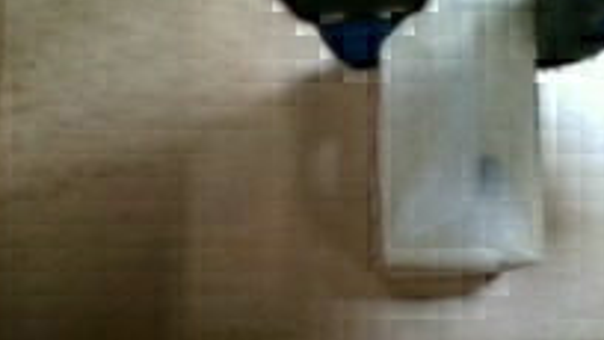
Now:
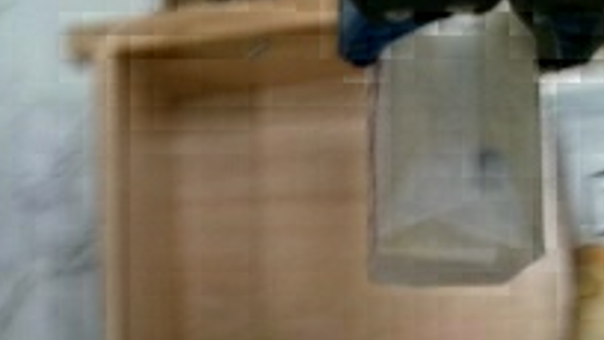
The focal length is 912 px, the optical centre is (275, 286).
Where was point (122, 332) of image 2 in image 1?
out of view
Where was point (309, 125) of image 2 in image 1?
out of view
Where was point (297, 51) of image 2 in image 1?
out of view
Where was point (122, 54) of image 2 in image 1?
out of view
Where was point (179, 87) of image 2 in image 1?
out of view
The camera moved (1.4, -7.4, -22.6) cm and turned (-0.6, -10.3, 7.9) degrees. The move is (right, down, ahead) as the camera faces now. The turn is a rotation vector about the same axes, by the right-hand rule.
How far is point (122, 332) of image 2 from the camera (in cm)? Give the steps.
Match in image 1: out of view, so can't triangulate
Depth by eye ≈ 36.5 cm
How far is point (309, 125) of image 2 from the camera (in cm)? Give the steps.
Match in image 1: out of view, so can't triangulate
Depth by eye ≈ 43.1 cm
